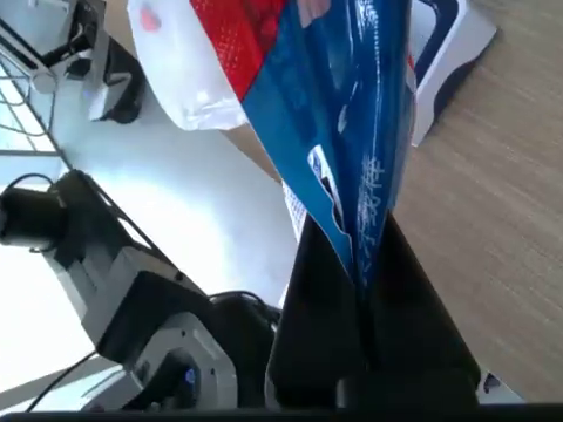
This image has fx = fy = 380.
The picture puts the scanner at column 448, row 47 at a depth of 10.0 inches.
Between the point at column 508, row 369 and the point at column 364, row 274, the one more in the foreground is the point at column 364, row 274.
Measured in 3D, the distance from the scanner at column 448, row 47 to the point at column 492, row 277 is 6.5 inches.
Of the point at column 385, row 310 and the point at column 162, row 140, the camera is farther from the point at column 162, row 140.
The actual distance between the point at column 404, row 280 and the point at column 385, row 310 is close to 0.3 inches.
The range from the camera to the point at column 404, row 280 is 3.2 inches.
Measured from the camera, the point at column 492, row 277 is 10.5 inches away.
